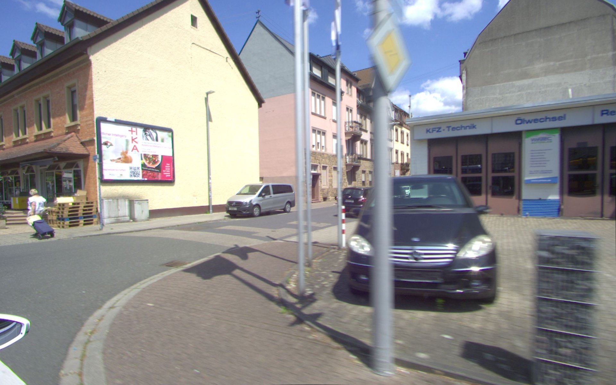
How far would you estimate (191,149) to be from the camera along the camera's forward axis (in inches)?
724

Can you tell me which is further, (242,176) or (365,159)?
(365,159)

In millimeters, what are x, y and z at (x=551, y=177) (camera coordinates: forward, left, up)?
(11505, -8901, 735)

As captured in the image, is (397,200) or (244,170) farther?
(244,170)

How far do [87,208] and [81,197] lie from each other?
0.53 meters

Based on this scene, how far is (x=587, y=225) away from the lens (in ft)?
32.9

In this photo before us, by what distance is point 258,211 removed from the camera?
58.4 ft

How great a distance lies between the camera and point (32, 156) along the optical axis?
14017mm

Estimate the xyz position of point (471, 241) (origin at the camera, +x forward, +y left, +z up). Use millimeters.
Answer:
(3426, -1778, -449)

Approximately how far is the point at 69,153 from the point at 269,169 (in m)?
19.2

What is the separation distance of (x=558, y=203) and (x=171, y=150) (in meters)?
17.7

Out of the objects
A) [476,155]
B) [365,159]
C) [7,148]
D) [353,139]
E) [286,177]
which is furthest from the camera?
[365,159]

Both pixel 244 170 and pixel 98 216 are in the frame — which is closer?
pixel 98 216

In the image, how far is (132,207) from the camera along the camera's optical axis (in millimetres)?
15082

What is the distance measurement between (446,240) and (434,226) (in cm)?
34

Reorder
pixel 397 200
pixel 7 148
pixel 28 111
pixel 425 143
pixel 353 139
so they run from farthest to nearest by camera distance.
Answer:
pixel 353 139 → pixel 7 148 → pixel 28 111 → pixel 425 143 → pixel 397 200

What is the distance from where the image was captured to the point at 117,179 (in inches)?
577

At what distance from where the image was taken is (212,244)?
9.27 metres

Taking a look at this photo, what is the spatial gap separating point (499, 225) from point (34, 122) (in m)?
23.7

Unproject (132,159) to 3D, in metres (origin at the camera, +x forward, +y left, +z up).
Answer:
(15.35, 8.56, 1.81)

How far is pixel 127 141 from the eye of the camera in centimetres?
1515

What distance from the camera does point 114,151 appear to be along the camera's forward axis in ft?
48.0

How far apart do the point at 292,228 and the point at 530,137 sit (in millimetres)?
9633
